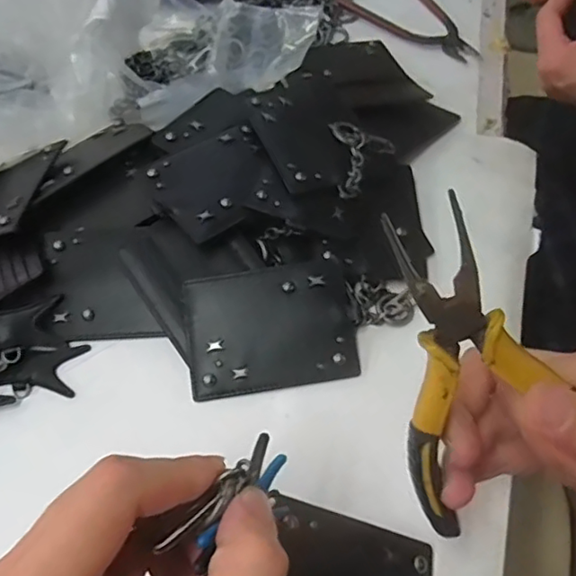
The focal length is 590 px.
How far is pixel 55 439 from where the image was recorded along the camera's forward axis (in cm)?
34.7

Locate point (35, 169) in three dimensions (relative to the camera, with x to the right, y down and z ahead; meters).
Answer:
(-0.187, -0.088, 0.445)

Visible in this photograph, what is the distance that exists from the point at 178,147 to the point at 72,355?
160 mm

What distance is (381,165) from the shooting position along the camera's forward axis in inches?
16.23

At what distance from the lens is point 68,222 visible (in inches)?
16.30

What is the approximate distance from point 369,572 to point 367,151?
269mm

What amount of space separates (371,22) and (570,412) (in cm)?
48.0

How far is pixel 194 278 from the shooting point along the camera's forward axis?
38.0cm

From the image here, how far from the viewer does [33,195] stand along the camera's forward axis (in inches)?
16.45

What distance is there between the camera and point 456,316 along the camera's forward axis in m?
0.223

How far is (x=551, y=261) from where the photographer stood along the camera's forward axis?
0.689 metres

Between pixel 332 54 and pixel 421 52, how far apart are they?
3.31 inches

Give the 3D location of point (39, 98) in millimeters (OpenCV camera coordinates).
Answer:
(-199, -152, 484)

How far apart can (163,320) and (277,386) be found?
0.275ft

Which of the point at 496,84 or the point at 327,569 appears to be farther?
the point at 496,84

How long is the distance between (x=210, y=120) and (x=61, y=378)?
0.682 ft

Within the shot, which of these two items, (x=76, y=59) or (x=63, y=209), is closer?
(x=63, y=209)

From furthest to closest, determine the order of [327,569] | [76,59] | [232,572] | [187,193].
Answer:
[76,59] → [187,193] → [327,569] → [232,572]

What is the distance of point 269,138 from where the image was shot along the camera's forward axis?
0.415 meters

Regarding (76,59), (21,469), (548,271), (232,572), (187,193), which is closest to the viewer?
(232,572)

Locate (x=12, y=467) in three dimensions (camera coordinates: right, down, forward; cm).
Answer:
(-15.8, 10.3, 33.9)

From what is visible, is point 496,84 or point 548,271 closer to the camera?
point 496,84

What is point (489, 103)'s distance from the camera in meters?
0.501
